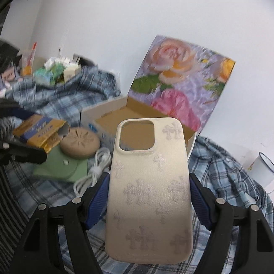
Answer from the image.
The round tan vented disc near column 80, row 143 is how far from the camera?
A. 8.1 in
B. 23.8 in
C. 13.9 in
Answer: A.
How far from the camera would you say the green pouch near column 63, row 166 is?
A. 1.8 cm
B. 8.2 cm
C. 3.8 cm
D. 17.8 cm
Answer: D.
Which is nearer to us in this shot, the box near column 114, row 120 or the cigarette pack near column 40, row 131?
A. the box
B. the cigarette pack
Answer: B.
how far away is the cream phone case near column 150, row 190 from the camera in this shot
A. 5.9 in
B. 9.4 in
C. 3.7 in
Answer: C.
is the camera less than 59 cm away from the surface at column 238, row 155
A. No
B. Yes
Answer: B.
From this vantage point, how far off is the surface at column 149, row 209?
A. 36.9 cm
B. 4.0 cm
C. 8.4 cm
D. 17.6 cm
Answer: C.
